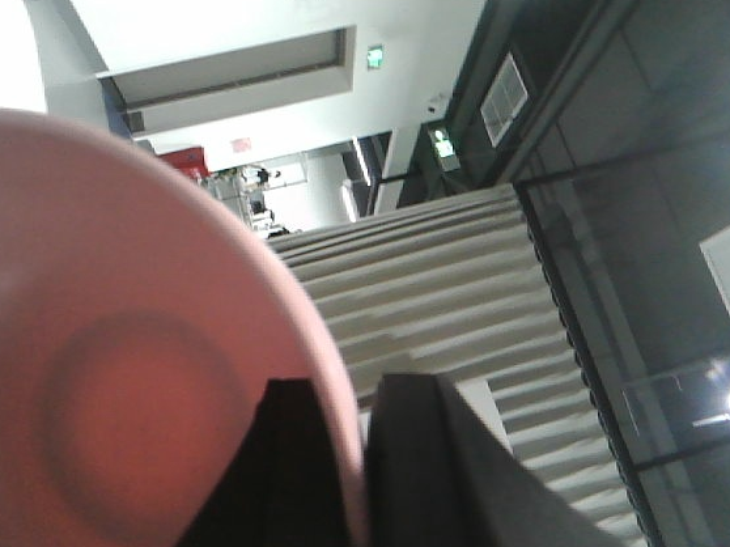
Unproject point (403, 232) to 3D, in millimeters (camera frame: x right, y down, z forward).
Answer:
(203, -217, 3383)

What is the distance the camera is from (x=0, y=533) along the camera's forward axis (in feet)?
0.49

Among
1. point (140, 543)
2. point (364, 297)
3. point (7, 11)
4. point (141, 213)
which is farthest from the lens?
point (364, 297)

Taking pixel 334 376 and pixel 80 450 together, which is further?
pixel 80 450

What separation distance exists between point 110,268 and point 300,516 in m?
0.09

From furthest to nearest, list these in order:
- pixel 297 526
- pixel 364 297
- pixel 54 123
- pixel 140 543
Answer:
1. pixel 364 297
2. pixel 140 543
3. pixel 54 123
4. pixel 297 526

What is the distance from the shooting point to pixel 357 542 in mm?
92

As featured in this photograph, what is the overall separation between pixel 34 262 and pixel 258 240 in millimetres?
63

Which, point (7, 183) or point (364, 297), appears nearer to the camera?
point (7, 183)

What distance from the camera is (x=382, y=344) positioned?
3207 mm

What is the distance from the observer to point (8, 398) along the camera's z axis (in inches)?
6.13

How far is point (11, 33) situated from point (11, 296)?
0.60 meters

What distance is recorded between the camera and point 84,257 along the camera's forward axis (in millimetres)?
144

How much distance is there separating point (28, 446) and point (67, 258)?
0.167 ft

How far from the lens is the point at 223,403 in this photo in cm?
16.1

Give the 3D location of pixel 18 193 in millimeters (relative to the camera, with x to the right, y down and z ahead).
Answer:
(-68, -16, 125)

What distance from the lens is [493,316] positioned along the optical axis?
3213mm

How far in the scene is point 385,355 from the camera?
3193mm

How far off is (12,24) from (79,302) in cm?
61.5

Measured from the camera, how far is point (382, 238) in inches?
133.09

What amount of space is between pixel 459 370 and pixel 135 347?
10.015 ft

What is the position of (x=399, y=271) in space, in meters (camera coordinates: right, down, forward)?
(0.176, -0.011, 3.286)

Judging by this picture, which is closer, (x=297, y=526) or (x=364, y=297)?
(x=297, y=526)
